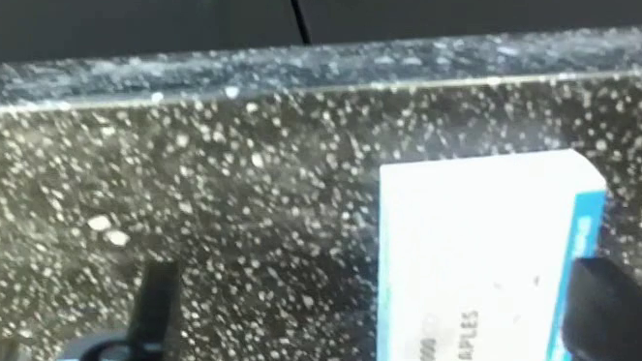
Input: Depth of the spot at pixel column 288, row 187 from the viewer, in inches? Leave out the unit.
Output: 8.2
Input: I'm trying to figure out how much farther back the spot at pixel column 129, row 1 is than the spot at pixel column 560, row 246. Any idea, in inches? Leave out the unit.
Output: 4.9
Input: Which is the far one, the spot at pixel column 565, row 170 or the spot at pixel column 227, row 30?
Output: spot at pixel column 227, row 30
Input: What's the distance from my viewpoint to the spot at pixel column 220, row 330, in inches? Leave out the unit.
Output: 9.1
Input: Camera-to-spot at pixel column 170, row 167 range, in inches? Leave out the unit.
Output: 7.9
